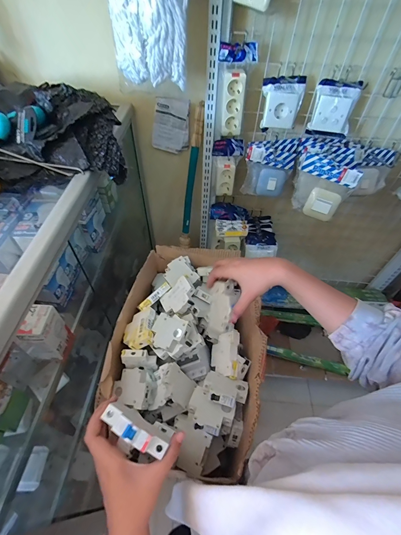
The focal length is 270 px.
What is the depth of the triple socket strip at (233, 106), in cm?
73.7
